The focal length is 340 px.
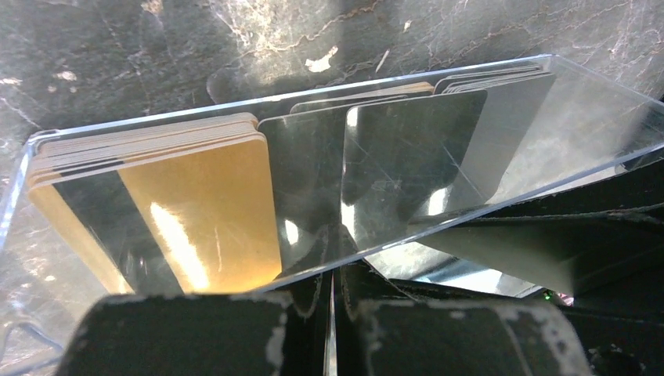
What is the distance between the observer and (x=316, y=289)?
7.9cm

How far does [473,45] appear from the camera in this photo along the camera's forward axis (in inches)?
4.99

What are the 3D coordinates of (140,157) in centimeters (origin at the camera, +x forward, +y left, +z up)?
(9.7, 5.6, 0.9)

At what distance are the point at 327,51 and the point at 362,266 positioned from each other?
0.214 feet

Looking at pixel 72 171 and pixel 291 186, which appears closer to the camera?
pixel 72 171

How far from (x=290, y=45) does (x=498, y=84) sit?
0.302 ft

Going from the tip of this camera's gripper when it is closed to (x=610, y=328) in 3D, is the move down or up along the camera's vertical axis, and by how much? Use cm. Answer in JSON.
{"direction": "down", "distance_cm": 1.8}

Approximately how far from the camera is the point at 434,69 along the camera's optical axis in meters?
0.13

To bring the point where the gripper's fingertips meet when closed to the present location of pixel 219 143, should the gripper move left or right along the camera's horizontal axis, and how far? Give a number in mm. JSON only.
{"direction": "left", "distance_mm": 34}

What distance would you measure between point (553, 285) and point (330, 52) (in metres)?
0.13

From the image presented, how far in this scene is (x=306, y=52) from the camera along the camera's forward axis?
0.329ft

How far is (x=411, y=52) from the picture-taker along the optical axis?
117mm

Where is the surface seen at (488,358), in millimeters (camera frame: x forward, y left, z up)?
(30, -13, -15)

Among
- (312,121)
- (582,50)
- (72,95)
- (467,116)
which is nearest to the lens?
(72,95)

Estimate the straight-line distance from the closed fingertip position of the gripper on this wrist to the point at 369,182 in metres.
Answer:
0.03

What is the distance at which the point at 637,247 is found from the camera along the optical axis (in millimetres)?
108

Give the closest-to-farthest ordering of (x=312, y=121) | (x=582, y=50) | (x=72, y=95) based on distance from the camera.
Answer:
(x=72, y=95) < (x=312, y=121) < (x=582, y=50)

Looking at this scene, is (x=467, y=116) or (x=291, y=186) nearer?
(x=291, y=186)

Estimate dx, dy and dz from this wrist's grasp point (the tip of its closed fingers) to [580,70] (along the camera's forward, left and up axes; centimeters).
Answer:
(1.6, -12.2, 7.7)

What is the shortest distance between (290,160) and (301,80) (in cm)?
2.6

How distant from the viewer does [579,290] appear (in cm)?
14.1

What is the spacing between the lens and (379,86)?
0.394 ft

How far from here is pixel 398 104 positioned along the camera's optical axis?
0.411 feet

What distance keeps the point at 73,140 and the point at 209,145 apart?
0.03 metres

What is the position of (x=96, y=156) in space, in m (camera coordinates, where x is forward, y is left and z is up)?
(0.092, 0.066, 0.009)

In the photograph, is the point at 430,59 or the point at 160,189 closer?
the point at 160,189

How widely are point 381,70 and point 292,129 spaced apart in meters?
0.04
